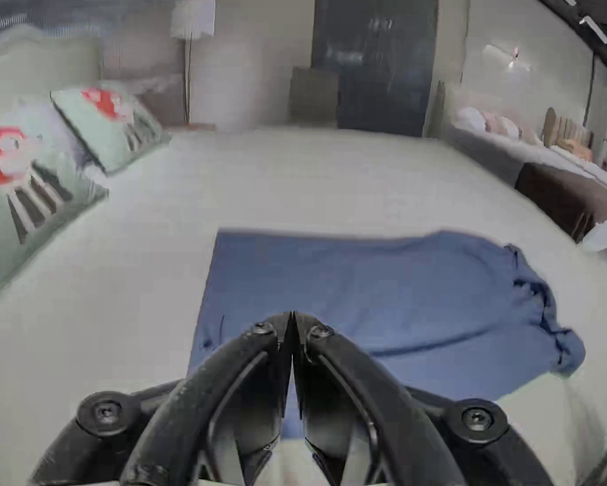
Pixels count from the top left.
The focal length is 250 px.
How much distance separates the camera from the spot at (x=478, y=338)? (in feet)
around 1.0 feet
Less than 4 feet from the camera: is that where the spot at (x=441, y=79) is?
no
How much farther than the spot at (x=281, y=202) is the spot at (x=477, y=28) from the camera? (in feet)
around 4.1 feet
